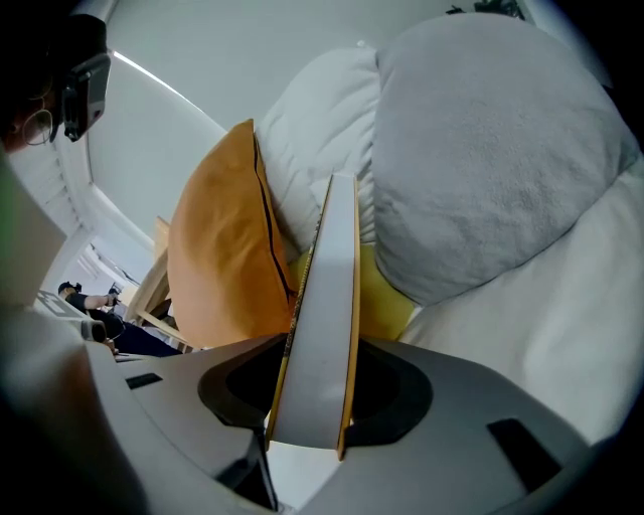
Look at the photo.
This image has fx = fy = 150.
The Euclidean distance from the surface at <395, 188> to the orange velvet cushion @ <222, 261> measures twenty-four centimetres.
The photo places the orange velvet cushion @ <222, 261> at a depth of twenty-one centimetres.
As far as I can tell, the surface at <280, 197> is thirty-two centimetres from the camera.
The surface at <233, 219> is at a depth of twenty-three centimetres.
For the surface at <268, 121> versus the surface at <395, 188>, closer to the camera is the surface at <395, 188>.
Seen from the camera, the surface at <231, 163> lies at a depth of twenty-five centimetres.
Taking depth into account, the surface at <218, 193> and the surface at <231, 163> are eight centimetres apart.
